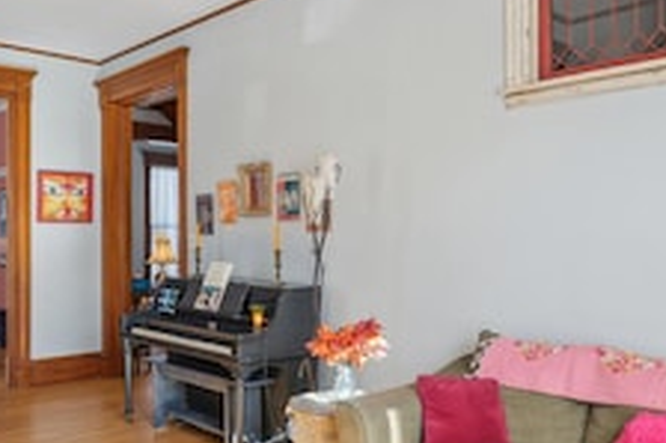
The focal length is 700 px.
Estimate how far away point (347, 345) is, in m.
3.312
